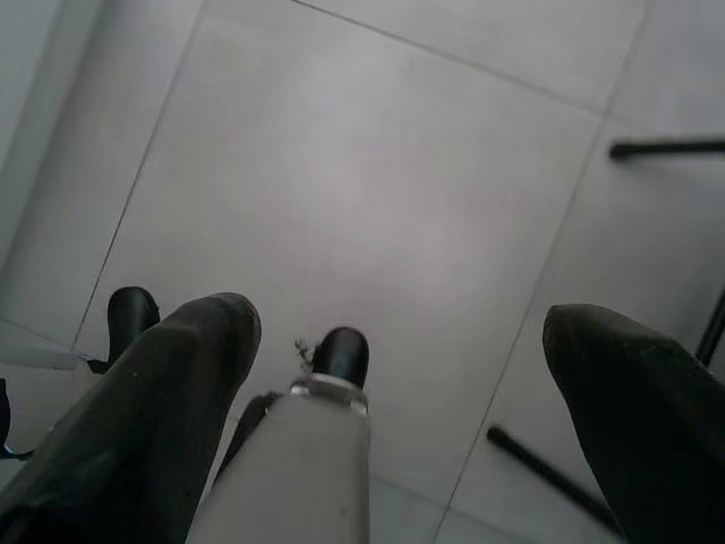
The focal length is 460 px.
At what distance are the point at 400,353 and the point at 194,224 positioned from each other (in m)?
0.331

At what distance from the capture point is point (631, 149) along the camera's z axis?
23.36 inches

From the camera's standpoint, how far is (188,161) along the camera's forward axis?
24.54 inches

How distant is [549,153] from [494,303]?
0.210 metres

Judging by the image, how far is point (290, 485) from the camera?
175 mm

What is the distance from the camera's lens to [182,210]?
24.73 inches

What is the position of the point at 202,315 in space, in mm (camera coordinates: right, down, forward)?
(-29, 9, 83)

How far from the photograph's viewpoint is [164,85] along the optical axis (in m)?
0.617

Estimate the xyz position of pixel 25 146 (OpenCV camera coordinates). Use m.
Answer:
(-0.429, -0.152, 0.581)

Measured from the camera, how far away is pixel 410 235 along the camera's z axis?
0.616 m

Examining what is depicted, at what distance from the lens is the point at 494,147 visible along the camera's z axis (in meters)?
0.604

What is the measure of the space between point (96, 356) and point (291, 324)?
0.279m

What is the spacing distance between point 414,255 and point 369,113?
19.8 centimetres

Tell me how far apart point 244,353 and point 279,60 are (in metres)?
0.600

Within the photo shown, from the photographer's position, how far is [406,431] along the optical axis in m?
0.626

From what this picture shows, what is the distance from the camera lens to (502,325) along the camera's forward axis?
24.20 inches

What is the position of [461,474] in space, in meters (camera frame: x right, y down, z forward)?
(0.134, 0.283, 0.623)

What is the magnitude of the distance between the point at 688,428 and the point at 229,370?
0.074m
